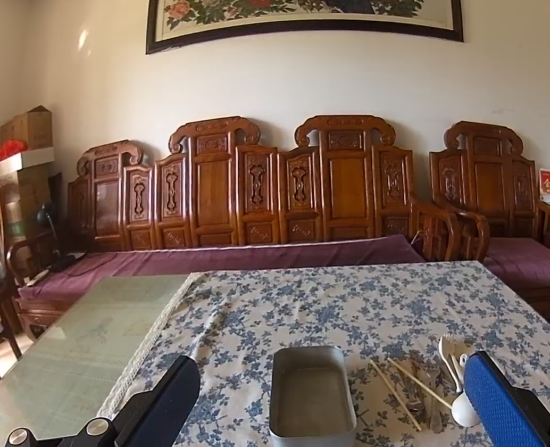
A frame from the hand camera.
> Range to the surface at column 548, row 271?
Roughly 3.3 ft
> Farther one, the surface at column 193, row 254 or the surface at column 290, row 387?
The surface at column 193, row 254
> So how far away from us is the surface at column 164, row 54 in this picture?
Roughly 5.5 ft
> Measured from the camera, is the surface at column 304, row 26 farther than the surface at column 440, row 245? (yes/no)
Yes
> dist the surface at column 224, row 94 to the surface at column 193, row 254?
Roughly 2.8 ft
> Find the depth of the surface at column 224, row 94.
Roughly 5.6 ft
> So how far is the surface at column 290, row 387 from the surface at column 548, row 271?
Roughly 4.0 ft
